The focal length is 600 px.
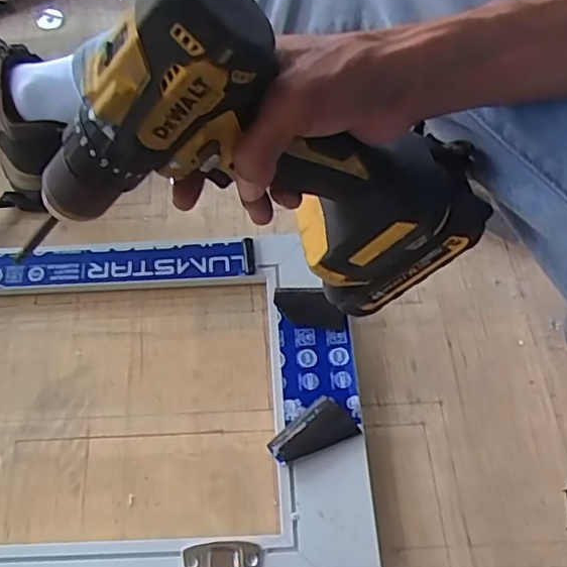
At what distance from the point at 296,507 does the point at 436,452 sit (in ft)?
0.448

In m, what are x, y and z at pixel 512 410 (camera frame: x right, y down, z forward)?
(0.208, 0.115, 0.574)

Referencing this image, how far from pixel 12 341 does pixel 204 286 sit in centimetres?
19.8

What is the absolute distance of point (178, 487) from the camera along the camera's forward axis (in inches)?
20.90

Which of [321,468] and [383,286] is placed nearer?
[383,286]

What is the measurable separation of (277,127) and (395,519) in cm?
38.2

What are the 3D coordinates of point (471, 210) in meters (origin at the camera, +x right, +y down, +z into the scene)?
(0.107, -0.042, 0.352)

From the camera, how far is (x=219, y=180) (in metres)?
0.328

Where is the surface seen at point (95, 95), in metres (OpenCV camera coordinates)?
(-0.084, -0.084, 0.262)

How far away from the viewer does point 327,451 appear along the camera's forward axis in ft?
1.731

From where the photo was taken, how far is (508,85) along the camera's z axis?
0.304 metres

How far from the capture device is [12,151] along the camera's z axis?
61.6 cm

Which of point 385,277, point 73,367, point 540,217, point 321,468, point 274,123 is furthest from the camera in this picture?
point 73,367

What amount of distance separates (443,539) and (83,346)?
1.210 feet

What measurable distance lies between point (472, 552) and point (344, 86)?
0.416 m

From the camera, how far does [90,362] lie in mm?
580

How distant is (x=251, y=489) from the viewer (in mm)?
532

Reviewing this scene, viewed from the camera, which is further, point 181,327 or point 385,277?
point 181,327

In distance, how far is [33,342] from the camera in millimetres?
590

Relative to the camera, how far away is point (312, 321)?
1.910 ft

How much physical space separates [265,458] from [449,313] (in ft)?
0.747

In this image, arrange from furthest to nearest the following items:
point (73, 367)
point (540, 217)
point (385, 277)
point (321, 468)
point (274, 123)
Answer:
point (73, 367)
point (321, 468)
point (385, 277)
point (540, 217)
point (274, 123)

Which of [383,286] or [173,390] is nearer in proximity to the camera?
[383,286]
